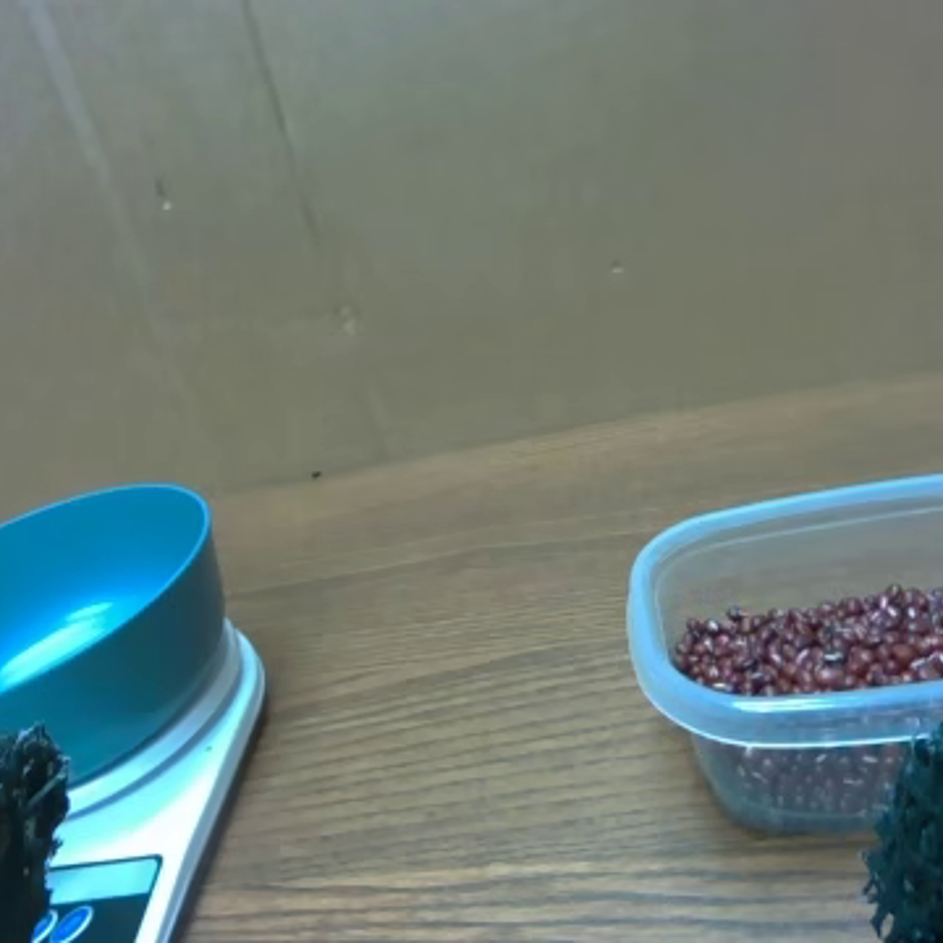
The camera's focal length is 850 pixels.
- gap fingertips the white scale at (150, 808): 29.5 cm.
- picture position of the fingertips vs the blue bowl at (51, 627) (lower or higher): Lower.
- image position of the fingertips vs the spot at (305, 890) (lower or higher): Higher.
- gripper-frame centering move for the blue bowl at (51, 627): Left 22.2 cm, down 18.2 cm.
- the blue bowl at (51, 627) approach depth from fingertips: 28.6 cm.
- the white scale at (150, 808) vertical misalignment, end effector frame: Down 19.3 cm.
